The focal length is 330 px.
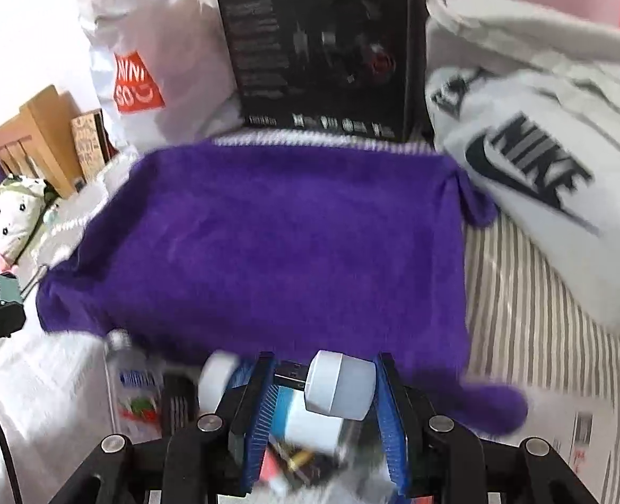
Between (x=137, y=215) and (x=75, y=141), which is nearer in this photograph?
(x=137, y=215)

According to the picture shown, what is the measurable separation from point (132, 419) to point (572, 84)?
38.5 centimetres

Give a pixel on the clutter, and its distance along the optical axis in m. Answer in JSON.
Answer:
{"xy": [313, 454], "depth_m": 0.153}

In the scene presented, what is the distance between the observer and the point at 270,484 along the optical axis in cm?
14.4

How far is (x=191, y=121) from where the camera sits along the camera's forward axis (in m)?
0.381

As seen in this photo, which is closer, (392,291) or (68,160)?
(392,291)

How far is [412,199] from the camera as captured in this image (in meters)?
0.271

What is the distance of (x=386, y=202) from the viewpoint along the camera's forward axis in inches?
10.94

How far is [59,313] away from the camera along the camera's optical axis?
0.229 m

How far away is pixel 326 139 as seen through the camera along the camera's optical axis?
1.234 ft

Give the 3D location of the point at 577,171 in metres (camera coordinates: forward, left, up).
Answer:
(0.162, -0.180, 0.060)

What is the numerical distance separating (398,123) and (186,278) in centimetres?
26.9

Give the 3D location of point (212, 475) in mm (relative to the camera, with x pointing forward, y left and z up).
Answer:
(58, 23, -49)

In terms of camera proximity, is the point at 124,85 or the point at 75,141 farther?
the point at 75,141

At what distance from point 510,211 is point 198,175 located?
310 millimetres

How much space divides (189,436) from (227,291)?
17.6 cm

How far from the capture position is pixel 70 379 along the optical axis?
0.205 metres

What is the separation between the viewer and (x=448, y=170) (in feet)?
0.804
